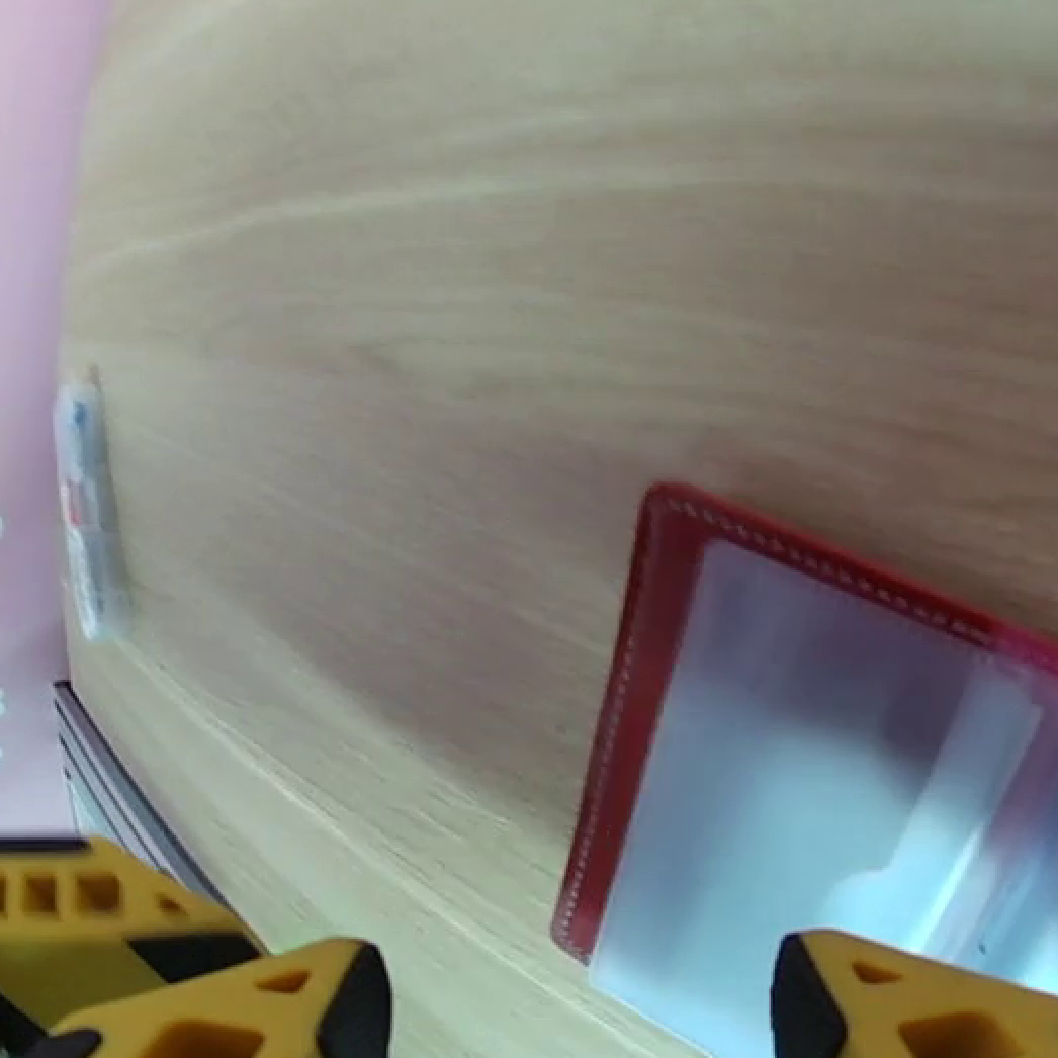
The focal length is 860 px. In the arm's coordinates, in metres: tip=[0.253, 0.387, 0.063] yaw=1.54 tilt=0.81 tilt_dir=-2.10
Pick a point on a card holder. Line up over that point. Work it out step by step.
Card holder: at (832, 745)
Going straight down, the gripper lands at: (795, 835)
Offset right in the picture ≈ 0.005 m
Offset up in the picture ≈ 0.016 m
Picture right, in the arm's axes = (cos(yaw), sin(yaw)) = (cos(1.54), sin(1.54)) = (0.031, 1.000)
Picture up, in the arm's axes = (-sin(yaw), cos(yaw)) = (-1.000, 0.031)
Move = offset right × picture right + offset up × picture up = 0.005 × (0.031, 1.000) + 0.016 × (-1.000, 0.031) = (-0.016, 0.005) m
Target = tip + move = (0.253, 0.387) + (-0.016, 0.005) = (0.237, 0.392) m
Length of the move = √((-0.016)² + 0.005²) = 0.017 m
Already lined up (within 0.02 m)? 0.017 < 0.02, so yes
